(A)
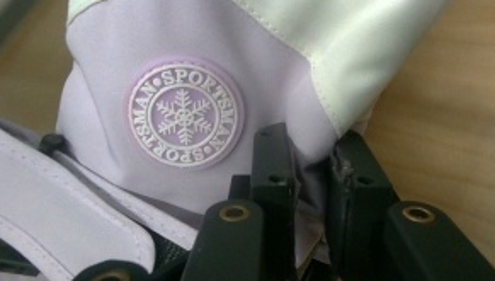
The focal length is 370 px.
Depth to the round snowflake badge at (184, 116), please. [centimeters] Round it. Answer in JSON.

{"estimate_cm": 9}

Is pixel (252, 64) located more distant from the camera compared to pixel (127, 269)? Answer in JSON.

{"estimate": true}

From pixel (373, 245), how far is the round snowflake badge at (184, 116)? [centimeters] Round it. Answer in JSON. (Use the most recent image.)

{"estimate_cm": 5}

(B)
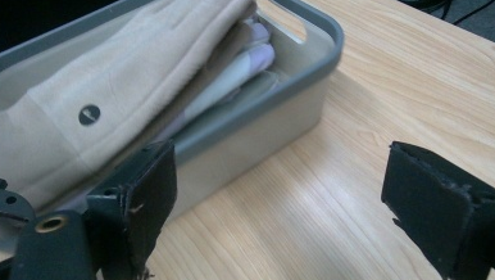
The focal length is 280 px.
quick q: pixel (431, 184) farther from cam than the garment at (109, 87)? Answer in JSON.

{"estimate": false}

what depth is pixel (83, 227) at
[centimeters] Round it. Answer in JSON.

{"estimate_cm": 6}

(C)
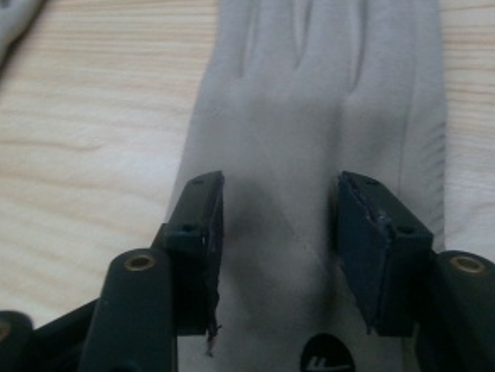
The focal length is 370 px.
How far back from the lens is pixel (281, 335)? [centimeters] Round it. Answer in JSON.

{"estimate_cm": 9}

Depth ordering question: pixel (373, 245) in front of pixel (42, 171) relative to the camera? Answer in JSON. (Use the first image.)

{"estimate": true}

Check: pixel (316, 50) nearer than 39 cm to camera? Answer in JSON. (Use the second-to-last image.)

{"estimate": true}

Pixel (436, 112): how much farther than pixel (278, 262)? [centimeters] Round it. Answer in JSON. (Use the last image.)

{"estimate_cm": 3}

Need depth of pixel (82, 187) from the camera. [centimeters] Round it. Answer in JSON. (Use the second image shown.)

{"estimate_cm": 19}

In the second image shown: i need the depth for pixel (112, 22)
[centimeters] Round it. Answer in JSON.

{"estimate_cm": 27}

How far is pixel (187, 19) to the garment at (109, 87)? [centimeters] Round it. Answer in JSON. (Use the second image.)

{"estimate_cm": 7}

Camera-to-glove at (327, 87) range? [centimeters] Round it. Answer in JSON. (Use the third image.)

{"estimate_cm": 13}

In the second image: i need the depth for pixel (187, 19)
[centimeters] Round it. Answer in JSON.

{"estimate_cm": 20}

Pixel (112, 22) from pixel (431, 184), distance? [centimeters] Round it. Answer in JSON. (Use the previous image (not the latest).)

{"estimate_cm": 30}

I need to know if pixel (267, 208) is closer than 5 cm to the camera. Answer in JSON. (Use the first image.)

{"estimate": false}

